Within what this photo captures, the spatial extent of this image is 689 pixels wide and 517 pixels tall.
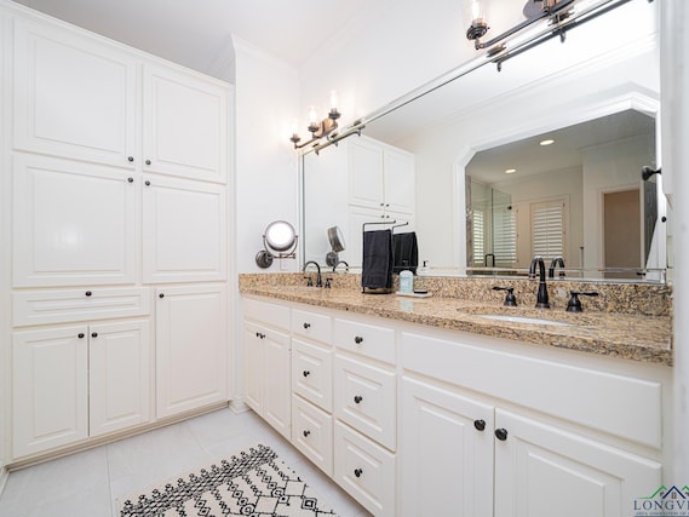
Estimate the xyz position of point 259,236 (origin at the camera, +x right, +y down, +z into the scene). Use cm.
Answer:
(-66, -17, 227)

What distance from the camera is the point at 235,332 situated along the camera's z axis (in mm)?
2134

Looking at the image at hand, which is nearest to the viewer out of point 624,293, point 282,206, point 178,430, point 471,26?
point 624,293

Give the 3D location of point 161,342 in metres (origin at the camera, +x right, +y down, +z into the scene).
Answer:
(-1.16, 0.53, 1.84)

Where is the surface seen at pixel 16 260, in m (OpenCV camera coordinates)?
(-1.64, 0.01, 1.41)

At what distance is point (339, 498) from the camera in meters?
1.36

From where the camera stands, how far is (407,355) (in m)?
1.07

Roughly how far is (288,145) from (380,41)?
1.00 metres

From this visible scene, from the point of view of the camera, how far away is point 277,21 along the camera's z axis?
2.06 m

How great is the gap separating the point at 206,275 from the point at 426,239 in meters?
1.46

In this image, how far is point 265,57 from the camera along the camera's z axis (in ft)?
7.71

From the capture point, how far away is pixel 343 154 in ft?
7.27

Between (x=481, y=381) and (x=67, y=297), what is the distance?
78.9 inches

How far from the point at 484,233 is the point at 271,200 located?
156 centimetres

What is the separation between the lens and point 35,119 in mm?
1471

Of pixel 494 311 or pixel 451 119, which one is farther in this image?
pixel 451 119

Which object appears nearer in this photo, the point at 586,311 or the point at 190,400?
the point at 586,311

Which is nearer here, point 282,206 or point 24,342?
point 24,342

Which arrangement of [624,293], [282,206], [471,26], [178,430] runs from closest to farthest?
[624,293]
[471,26]
[178,430]
[282,206]

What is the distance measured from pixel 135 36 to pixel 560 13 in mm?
2635

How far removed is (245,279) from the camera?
7.02 ft

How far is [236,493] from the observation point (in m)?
1.35

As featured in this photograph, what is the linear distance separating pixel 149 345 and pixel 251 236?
0.96 meters
